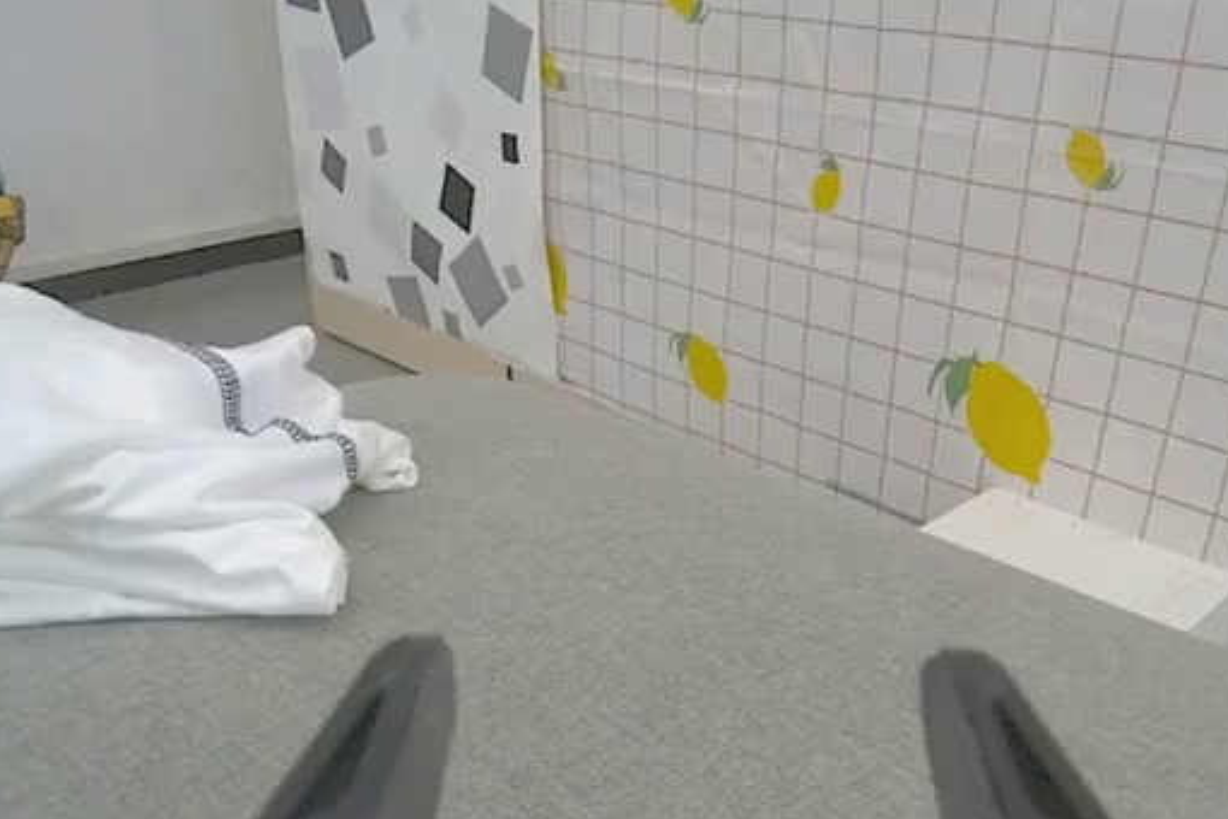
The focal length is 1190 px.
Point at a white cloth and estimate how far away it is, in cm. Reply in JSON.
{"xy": [95, 468], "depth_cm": 38.0}
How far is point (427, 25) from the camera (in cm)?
132.3
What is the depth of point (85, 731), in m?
0.356
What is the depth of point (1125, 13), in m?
0.809
